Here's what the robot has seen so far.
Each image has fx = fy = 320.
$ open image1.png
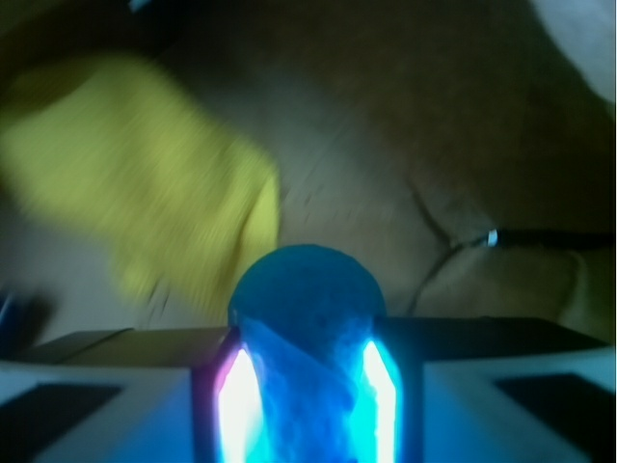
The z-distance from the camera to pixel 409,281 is 13.9 cm.
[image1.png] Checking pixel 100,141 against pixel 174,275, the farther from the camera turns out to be pixel 174,275.
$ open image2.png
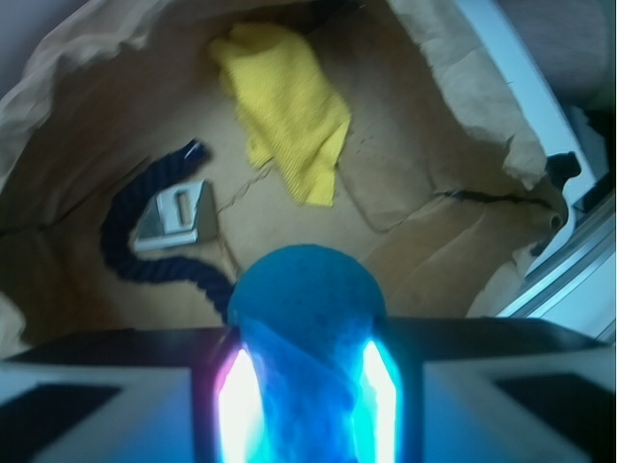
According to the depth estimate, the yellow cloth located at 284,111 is 20.0 cm from the camera.
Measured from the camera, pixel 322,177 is 24.0 cm away.
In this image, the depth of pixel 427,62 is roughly 12.4 cm.
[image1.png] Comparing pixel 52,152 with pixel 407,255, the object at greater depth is pixel 407,255.
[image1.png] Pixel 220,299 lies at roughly 11.8 cm from the camera.
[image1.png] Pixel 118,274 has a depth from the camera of 12.6 cm.
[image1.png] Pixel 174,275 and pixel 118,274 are 3.5 cm apart.
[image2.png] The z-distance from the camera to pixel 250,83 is 18.9 cm.
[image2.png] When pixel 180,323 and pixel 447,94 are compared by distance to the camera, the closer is pixel 447,94.
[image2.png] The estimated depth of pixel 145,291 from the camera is 24.2 cm.
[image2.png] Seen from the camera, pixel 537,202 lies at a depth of 13.4 cm.
